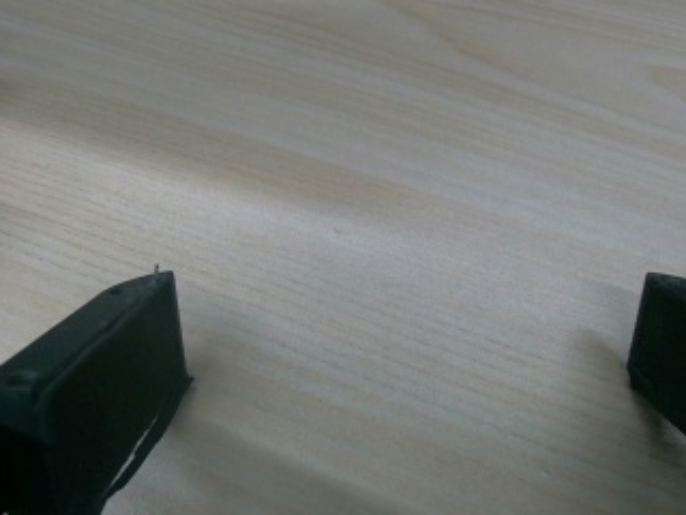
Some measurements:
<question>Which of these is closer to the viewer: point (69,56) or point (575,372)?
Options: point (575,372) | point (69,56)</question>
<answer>point (575,372)</answer>
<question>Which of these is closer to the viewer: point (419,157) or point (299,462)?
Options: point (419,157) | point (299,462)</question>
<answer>point (299,462)</answer>
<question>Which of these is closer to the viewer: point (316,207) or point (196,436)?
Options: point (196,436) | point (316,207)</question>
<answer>point (196,436)</answer>
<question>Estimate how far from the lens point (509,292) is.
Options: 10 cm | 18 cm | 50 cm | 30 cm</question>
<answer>10 cm</answer>
